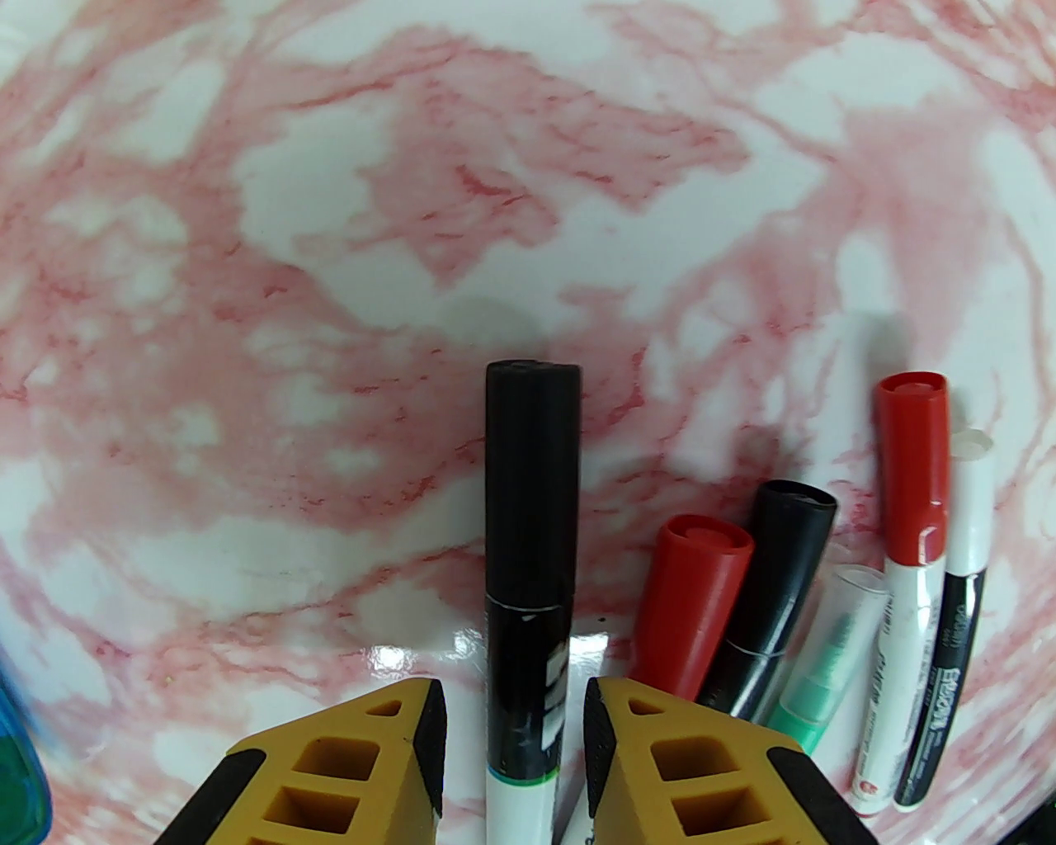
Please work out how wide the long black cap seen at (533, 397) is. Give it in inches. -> 0.5 in, roughly.
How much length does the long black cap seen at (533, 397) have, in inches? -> It comes to about 1.5 in.
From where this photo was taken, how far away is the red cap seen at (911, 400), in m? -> Approximately 0.083 m.
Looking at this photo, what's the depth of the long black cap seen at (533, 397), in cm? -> Estimated at 8.0 cm.
